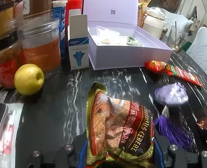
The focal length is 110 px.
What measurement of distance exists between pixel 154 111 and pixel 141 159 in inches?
5.01

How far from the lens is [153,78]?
0.838 ft

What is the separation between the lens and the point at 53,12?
0.191 meters

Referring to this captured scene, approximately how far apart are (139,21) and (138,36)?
0.084 meters

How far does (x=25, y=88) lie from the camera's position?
0.514 feet

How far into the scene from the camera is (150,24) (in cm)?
40.7

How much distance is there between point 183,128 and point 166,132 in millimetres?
51

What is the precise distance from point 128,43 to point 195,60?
16.07 inches

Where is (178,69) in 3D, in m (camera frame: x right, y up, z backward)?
(0.230, 0.052, -0.297)

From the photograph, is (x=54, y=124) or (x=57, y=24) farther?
(x=57, y=24)

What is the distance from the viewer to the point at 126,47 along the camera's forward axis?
23.4 centimetres

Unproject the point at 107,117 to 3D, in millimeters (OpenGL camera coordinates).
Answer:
(3, -25, -84)

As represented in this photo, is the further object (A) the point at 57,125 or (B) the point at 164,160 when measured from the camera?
(A) the point at 57,125

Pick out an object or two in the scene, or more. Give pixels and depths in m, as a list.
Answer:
- open lilac cardboard gift box (131,53): 0.249 m
- smooth yellow apple (28,79): 0.156 m
- crinkly gold-and-red foil cereal bag (118,131): 0.082 m
- black white-veined marble tabletop (55,110): 0.168 m

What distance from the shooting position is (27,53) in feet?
0.564

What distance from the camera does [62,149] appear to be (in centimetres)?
7.1

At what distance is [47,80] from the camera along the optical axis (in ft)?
0.708

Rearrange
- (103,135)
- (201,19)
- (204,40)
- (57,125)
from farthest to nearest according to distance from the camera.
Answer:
(201,19) > (204,40) > (57,125) > (103,135)
